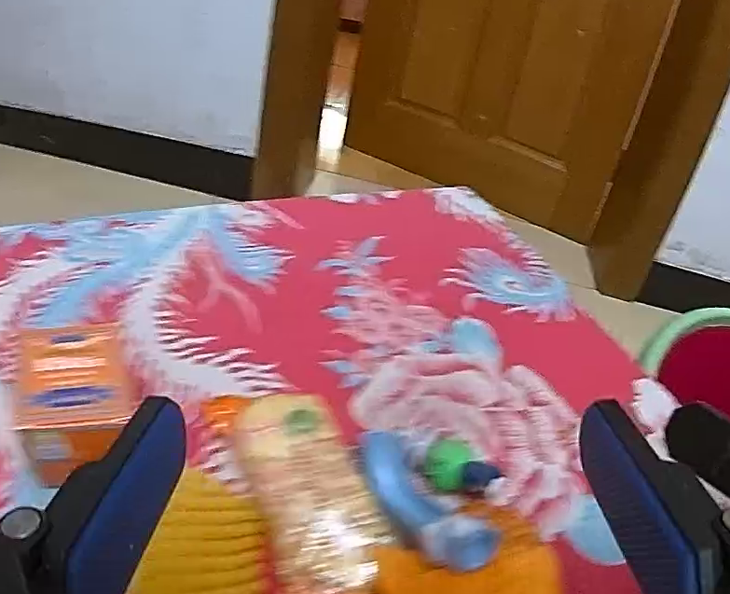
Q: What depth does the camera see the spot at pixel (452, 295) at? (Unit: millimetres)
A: About 338 mm.
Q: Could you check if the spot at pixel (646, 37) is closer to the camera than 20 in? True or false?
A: false
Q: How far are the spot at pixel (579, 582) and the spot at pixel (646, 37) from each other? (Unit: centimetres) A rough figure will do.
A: Roughly 132 cm.
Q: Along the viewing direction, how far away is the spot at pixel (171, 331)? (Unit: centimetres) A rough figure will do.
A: Approximately 27 cm.
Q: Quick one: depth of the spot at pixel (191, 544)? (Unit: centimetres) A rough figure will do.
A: 16 cm, roughly.
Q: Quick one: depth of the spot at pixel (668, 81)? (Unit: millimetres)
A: I'd say 1101 mm.
